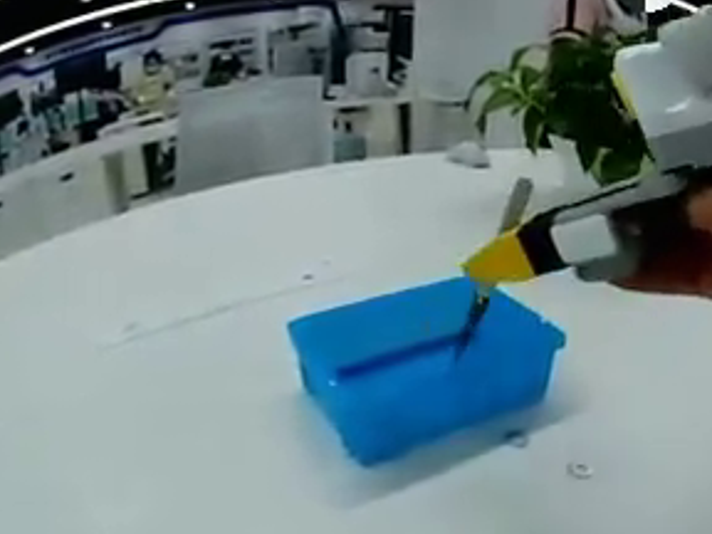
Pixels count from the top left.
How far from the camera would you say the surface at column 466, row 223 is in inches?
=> 28.9 inches
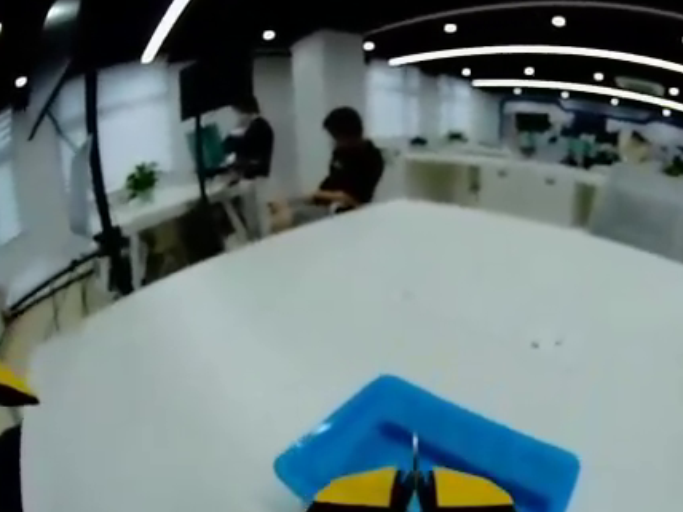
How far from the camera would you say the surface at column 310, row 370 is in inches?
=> 13.9 inches
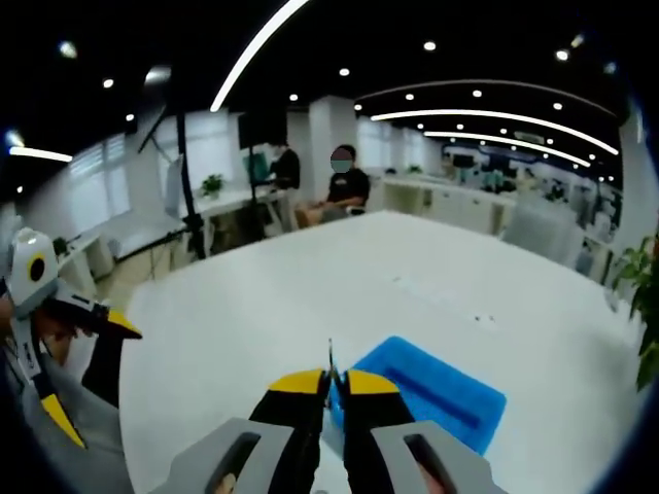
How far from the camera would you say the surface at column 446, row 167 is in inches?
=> 165.6 inches
